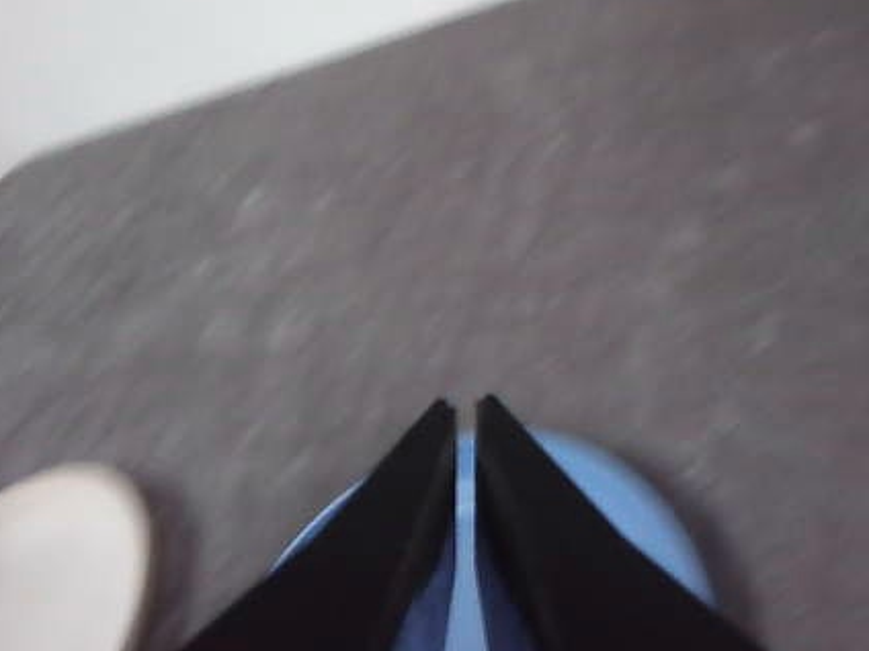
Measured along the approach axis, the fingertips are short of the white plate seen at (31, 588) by 271 mm.
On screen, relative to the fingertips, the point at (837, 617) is lower.
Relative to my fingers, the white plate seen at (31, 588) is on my left.
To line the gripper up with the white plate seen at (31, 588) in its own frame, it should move 221 mm to the left and 283 mm down.
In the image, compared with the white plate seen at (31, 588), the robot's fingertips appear higher.
